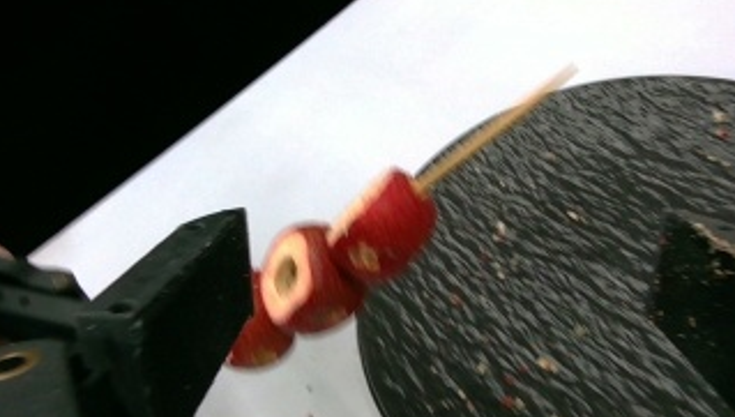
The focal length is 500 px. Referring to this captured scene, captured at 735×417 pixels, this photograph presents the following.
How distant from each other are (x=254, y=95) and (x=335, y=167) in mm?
198

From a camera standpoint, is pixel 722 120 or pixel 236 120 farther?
pixel 236 120

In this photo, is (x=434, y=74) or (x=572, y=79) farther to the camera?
(x=434, y=74)

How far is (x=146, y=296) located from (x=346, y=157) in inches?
11.31

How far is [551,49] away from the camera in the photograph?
328 millimetres

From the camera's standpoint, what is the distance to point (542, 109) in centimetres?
25.6

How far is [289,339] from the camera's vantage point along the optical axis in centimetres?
15.4

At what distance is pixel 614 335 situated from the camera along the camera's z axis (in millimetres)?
174

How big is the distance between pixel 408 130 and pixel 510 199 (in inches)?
4.78

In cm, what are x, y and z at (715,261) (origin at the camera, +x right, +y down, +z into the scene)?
(5.4, 0.8, 7.3)

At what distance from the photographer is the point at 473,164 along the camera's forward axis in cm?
25.9

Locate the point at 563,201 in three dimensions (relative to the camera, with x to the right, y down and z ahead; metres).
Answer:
(0.090, -0.003, 0.224)

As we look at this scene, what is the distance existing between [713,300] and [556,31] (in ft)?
1.020

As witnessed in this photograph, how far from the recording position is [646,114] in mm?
226

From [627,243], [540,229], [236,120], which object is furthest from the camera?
[236,120]

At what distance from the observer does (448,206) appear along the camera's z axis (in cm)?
25.0

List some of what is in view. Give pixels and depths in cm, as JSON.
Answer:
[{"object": "plate", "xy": [637, 277], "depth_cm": 18.4}]

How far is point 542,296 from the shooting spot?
0.652ft
